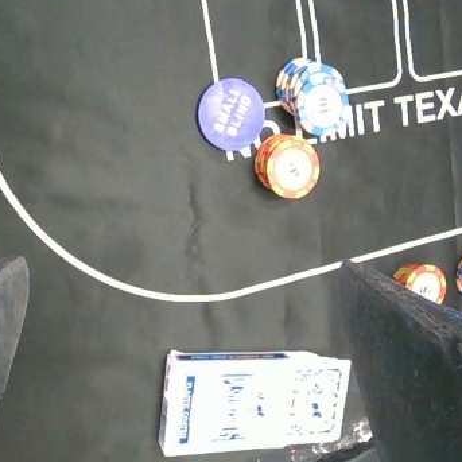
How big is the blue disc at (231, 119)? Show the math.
True size ≈ 4.7 cm
Opposite edges: (231, 78), (231, 150)
Size in pixels = 150 - 78 = 72 px
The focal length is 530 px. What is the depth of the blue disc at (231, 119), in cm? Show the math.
Distance = focal length · true size / size in pixels = 530 · 4.7 / 72 = 34.6 cm
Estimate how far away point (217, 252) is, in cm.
36.5
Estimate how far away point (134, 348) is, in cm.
35.4
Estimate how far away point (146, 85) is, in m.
0.336
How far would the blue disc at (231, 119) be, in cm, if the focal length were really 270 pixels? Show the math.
Distance = focal length · true size / size in pixels = 270 · 4.7 / 72 = 17.6 cm
